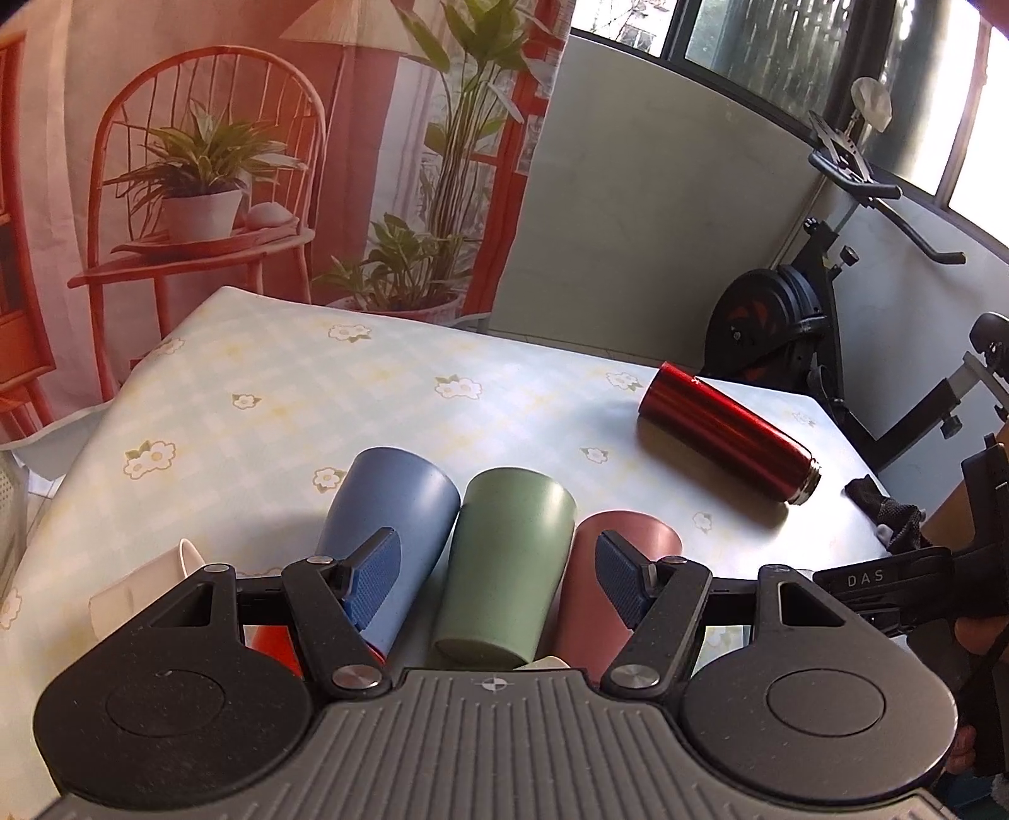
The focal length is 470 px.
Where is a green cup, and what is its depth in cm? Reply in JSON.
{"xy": [516, 516], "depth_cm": 25.3}
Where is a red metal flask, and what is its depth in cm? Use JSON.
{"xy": [688, 408], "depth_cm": 43.2}
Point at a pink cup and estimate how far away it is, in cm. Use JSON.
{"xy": [590, 636], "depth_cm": 22.1}
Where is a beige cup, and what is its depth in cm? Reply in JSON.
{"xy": [149, 582], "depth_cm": 17.2}
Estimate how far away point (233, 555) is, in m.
0.253
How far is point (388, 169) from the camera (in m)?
0.783
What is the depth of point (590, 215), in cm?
132.0
